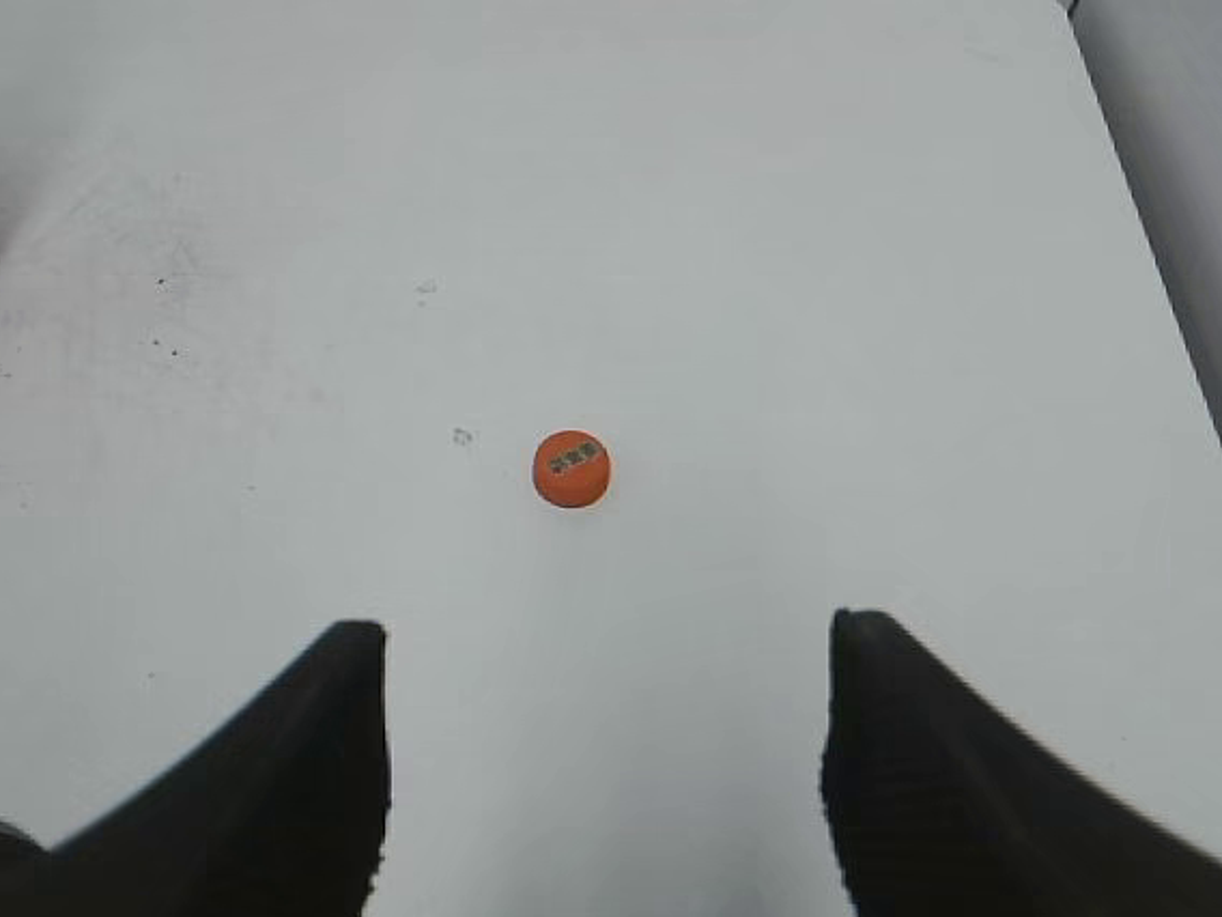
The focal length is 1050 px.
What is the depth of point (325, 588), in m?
0.37
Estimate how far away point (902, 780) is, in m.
0.10
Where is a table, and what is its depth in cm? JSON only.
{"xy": [835, 323], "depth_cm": 46.8}
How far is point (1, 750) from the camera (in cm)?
32.5
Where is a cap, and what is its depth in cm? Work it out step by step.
Position in the image: (573, 466)
Endpoints: (572, 431), (572, 509)
Size in pixels = 509 - 431 = 78 px
Actual size ≈ 3.1 cm
Depth = focal length * actual size / size in pixels = 1050 * 3.1 / 78 = 41.7 cm
